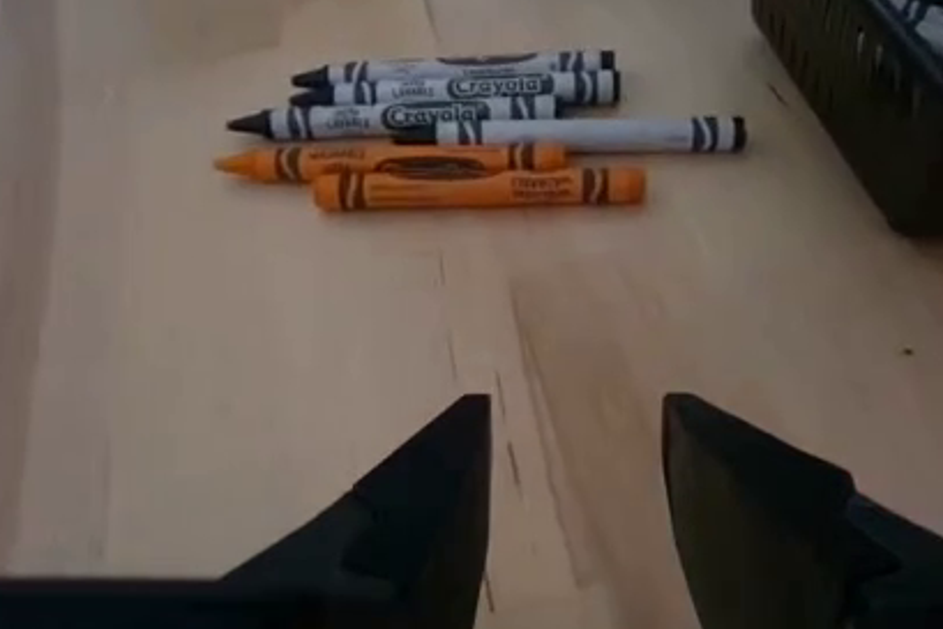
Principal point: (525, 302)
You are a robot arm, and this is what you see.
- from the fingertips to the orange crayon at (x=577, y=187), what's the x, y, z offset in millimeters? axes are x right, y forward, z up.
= (3, 74, 47)
